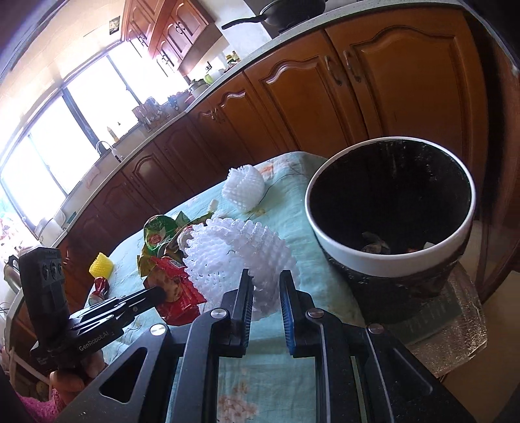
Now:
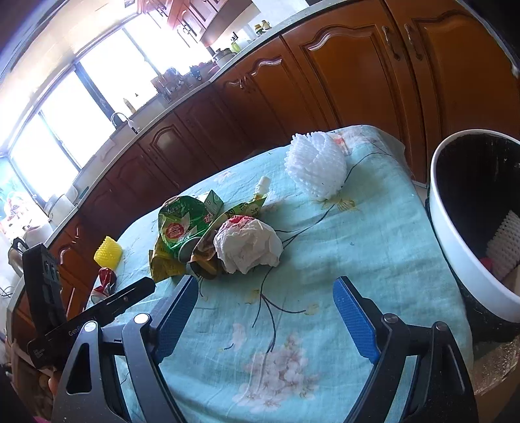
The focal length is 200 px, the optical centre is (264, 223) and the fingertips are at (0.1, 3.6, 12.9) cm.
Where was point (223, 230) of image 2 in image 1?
[182, 232]
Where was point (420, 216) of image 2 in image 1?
[301, 213]
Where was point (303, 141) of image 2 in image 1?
[235, 173]
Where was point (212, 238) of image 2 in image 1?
[176, 239]
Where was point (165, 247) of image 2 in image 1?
[148, 250]
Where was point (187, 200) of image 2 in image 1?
[163, 218]
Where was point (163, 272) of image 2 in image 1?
[147, 269]
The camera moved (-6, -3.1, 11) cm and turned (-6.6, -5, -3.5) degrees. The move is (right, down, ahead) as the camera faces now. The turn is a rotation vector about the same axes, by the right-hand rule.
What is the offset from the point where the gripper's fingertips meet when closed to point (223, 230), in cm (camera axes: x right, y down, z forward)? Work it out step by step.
Same point in image 1: (182, 232)
Lens distortion: small
Corrected for the turn = (182, 232) rotated by (6.6, 5, 3.5) degrees = (202, 205)
Disparity in y = 205 − 230 = -25 px
Pixels from centre = 205 − 223 = -18 px
Depth = (focal length × move down − pixels from centre × move ahead) ÷ disparity = (200 × (-3.1) − (-18) × 11) ÷ (-25) = (-620 − (-198)) ÷ (-25) = -422 ÷ (-25) = 16.9 cm
Right of the camera = (x − centre x) × depth ÷ focal length = (223 − 264) × 16.9 ÷ 200 = -3.5 cm
Down from the camera = (y − centre y) × depth ÷ focal length = (230 − 223) × 16.9 ÷ 200 = 0.6 cm
From the fingertips = (right, down, depth) − fingertips = (-3.5, 0.6, 16.9) − (0.1, 3.6, 12.9) = (-3.6, -3.0, 4.0) cm
Is that point where the fingertips would close? no
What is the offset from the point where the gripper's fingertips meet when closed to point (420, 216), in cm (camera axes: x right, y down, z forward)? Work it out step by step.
Same point in image 1: (301, 213)
Lens distortion: too large to triangulate
Depth ≈ 12.8 cm
Right of the camera ≈ 12.8 cm
Down from the camera ≈ -0.6 cm
From the fingertips = (right, down, depth) − fingertips = (12.8, -0.6, 12.8) − (0.1, 3.6, 12.9) = (12.7, -4.2, -0.1) cm
Is that point where the fingertips would close? no
